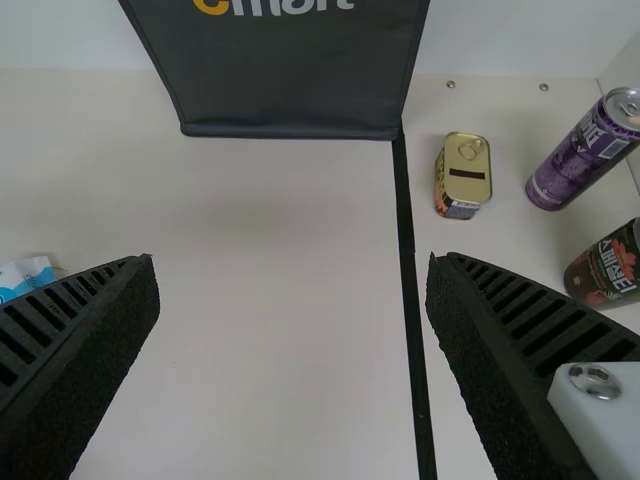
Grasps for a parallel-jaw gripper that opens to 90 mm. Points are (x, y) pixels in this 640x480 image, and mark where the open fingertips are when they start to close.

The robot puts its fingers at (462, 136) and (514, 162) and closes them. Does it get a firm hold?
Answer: No

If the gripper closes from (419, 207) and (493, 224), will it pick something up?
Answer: No

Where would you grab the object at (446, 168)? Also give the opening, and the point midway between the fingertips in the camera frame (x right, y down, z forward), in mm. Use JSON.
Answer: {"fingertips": [[423, 173], [493, 186]], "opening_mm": 90, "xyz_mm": [174, -75, 495]}

